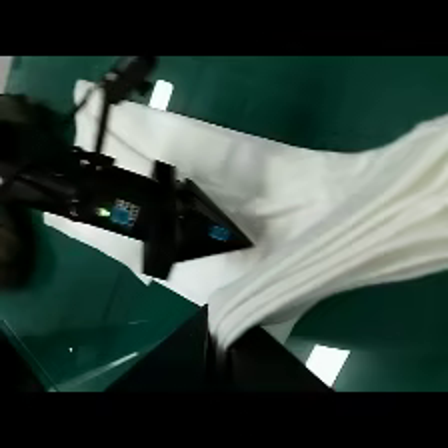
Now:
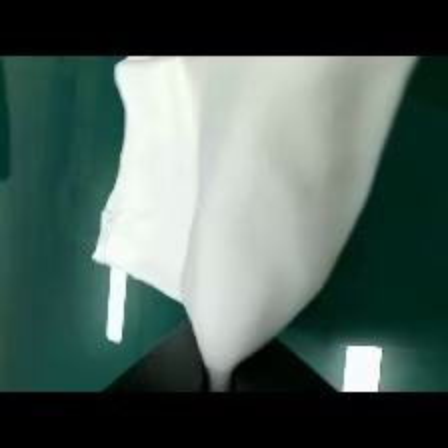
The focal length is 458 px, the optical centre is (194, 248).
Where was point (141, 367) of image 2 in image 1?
on the gripper
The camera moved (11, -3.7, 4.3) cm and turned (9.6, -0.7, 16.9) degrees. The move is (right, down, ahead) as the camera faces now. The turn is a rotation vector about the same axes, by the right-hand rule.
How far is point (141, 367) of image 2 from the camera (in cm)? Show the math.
Match in image 1: it moves with the camera, so can't triangulate
Estimated depth ≈ 11.5 cm
